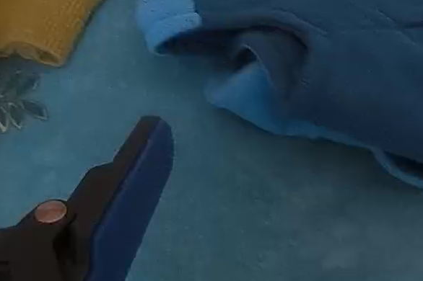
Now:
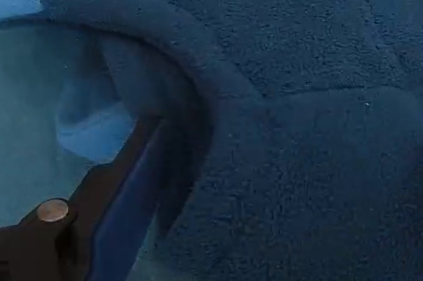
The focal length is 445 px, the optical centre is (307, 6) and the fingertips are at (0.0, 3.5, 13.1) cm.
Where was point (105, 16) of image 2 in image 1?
[237, 23]
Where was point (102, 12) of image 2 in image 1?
[235, 22]
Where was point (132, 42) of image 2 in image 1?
[253, 35]
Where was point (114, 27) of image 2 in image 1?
[243, 28]
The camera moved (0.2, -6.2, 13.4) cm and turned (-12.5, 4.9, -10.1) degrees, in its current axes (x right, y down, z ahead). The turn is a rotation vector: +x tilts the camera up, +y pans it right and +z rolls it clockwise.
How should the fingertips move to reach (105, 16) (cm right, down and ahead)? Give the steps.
Match in image 1: (237, 23)
Lens distortion: large, but it mostly cancels out here
With the camera's turn undone = (237, 23) rotated by (12.5, -4.9, 10.1) degrees = (202, -92)
Parallax in y = -92 − 16 = -108 px
Pixels from centre = -92 − 6 = -98 px
Depth = (focal length × move down − pixels from centre × move ahead) / parallax = (445 × (-6.2) − (-98) × 13.4) / (-108) = (-2759 − (-1313.2)) / (-108) = -1445.8 / (-108) = 13.4 cm
Right of the camera ≈ -6.6 cm
Down from the camera ≈ 0.3 cm
From the fingertips = (right, down, depth) − fingertips = (-6.6, 0.3, 13.4) − (0.0, 3.5, 13.1) = (-6.6, -3.2, 0.3) cm
Between the fingers? no
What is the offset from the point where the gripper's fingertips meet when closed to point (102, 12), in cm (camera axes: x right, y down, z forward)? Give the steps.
Match in image 1: (235, 22)
Lens distortion: large, but it mostly cancels out here
With the camera's turn undone = (235, 22) rotated by (12.5, -4.9, 10.1) degrees = (201, -93)
Parallax in y = -93 − 12 = -105 px
Pixels from centre = -93 − 6 = -99 px
Depth = (focal length × move down − pixels from centre × move ahead) / parallax = (445 × (-6.2) − (-99) × 13.4) / (-105) = (-2759 − (-1326.6)) / (-105) = -1432.4 / (-105) = 13.6 cm
Right of the camera ≈ -6.8 cm
Down from the camera ≈ 0.2 cm
From the fingertips = (right, down, depth) − fingertips = (-6.8, 0.2, 13.6) − (0.0, 3.5, 13.1) = (-6.8, -3.3, 0.5) cm
Between the fingers? no
